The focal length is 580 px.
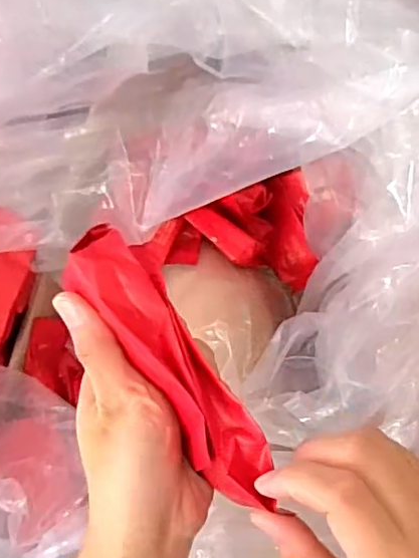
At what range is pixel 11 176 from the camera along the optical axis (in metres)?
0.505

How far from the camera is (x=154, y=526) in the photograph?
0.810 ft

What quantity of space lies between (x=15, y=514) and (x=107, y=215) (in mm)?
228

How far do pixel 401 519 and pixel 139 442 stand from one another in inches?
4.52

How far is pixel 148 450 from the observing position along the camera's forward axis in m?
0.247

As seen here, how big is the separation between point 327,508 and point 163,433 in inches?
3.35

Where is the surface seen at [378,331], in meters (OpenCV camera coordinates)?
(0.110, 0.035, 0.363)

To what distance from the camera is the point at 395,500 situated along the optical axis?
0.202 m

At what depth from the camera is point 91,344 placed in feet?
0.860

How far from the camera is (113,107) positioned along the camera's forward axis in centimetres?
42.7

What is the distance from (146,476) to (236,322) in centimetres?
22.7

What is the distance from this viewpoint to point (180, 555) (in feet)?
0.840

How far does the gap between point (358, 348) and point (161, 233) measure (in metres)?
0.201

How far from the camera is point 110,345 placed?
26.2cm

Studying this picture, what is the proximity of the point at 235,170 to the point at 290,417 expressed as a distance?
16.4 centimetres

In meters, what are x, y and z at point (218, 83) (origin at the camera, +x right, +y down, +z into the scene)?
(0.007, -0.107, 0.349)

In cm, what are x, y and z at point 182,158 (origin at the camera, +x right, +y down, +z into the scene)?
(-1.6, -7.6, 40.4)

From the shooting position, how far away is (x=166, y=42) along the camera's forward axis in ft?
1.178
